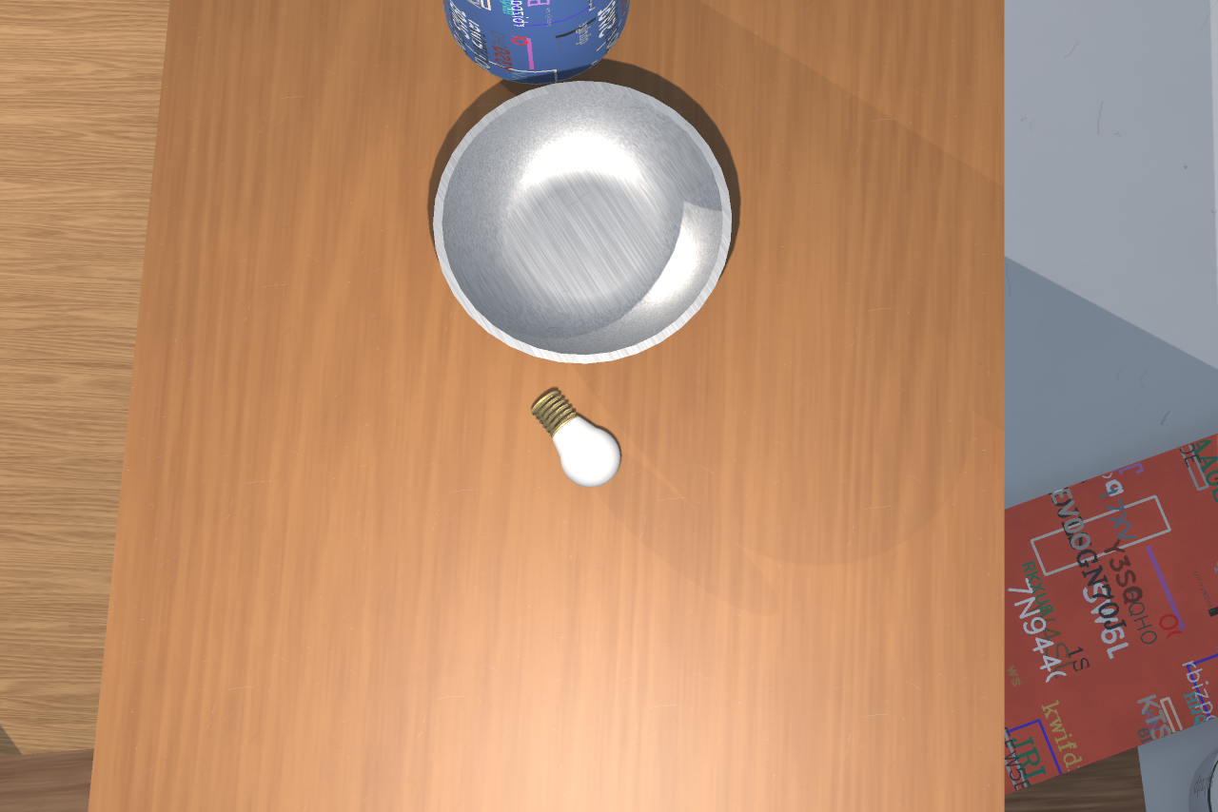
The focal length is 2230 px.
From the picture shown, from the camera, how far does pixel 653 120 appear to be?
2.497 feet

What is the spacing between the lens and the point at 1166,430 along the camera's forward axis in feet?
3.825

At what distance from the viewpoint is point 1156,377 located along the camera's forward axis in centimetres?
117.3

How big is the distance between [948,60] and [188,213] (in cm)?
27.2

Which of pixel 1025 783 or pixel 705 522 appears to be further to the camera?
pixel 1025 783

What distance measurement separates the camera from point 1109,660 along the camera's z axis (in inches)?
44.27

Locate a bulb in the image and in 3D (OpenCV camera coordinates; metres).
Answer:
(578, 442), at (-0.010, 0.012, 0.735)

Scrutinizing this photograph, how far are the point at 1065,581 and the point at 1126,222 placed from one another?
20.2 cm

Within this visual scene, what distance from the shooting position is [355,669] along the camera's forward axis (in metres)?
0.736

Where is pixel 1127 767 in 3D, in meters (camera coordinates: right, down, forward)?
(0.261, 0.182, 1.122)

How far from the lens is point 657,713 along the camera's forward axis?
2.399 feet

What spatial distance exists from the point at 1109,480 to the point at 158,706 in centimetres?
58.3

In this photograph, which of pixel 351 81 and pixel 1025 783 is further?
pixel 1025 783

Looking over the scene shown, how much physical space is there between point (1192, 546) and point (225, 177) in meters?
0.582

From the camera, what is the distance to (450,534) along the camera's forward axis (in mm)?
747

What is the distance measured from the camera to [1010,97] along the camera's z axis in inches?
47.76

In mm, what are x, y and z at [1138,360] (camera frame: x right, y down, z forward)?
(279, -24, 1175)
